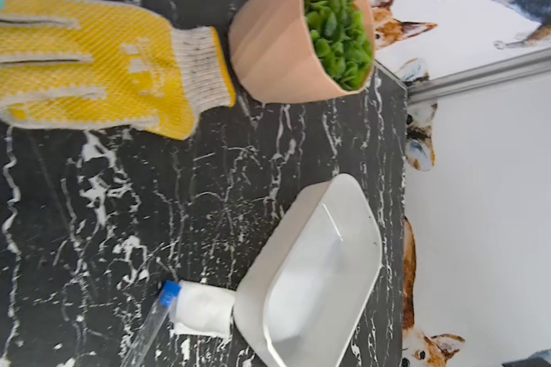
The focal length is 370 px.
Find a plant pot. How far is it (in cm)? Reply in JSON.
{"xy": [276, 64], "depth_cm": 37.5}
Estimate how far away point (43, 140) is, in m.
0.29
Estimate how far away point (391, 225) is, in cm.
71.7
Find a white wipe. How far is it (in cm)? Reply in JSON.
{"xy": [199, 316], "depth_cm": 37.1}
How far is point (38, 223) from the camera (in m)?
0.28
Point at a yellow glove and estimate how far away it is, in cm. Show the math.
Position in the image: (129, 71)
Opposite edges: (81, 128), (106, 1)
Span in pixels = sqrt((106 - 81)**2 + (128 - 1)**2) = 129 px
Actual span ~ 10.7 cm
Depth = focal length * actual span / span in pixels = 370 * 10.7 / 129 = 30.7 cm
